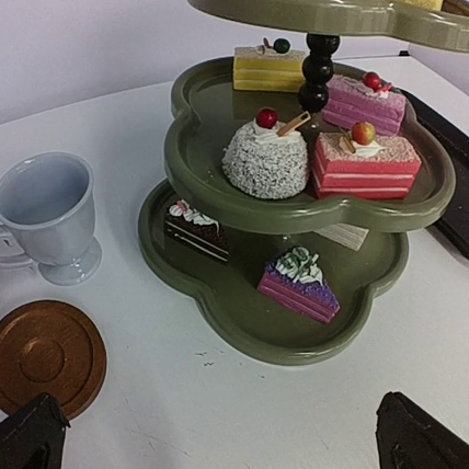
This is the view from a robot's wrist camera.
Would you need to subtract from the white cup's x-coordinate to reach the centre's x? no
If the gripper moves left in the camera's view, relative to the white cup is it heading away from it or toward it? toward it
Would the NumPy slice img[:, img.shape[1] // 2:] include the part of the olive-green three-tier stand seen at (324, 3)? yes
